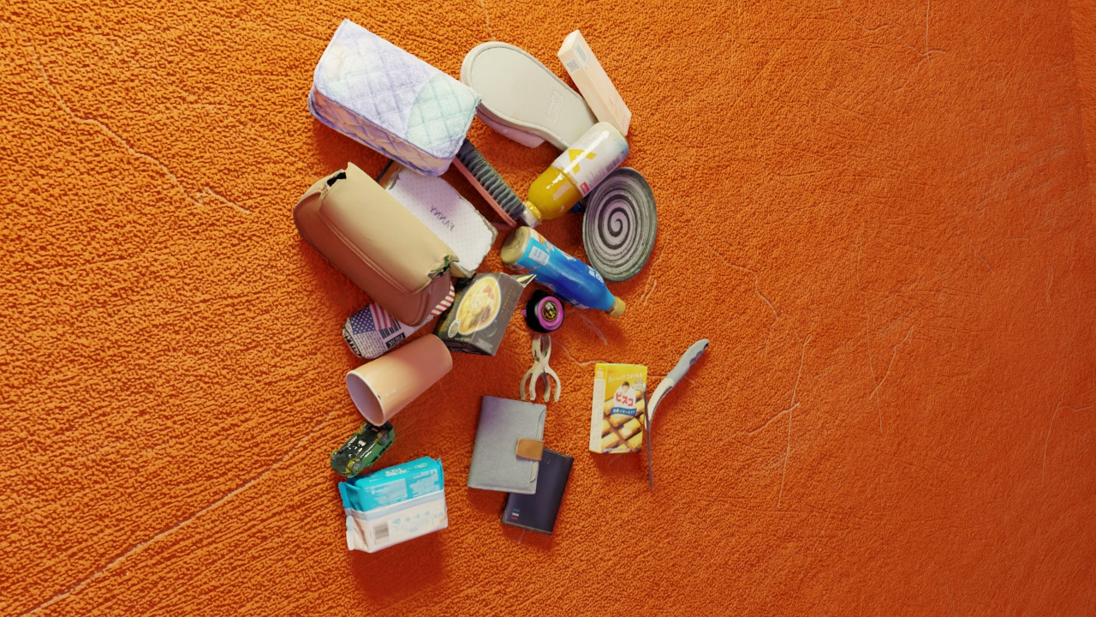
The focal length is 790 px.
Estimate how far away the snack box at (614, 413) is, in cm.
124.2
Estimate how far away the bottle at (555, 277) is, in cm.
116.0
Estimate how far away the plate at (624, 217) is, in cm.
122.4
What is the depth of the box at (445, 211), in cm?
103.3
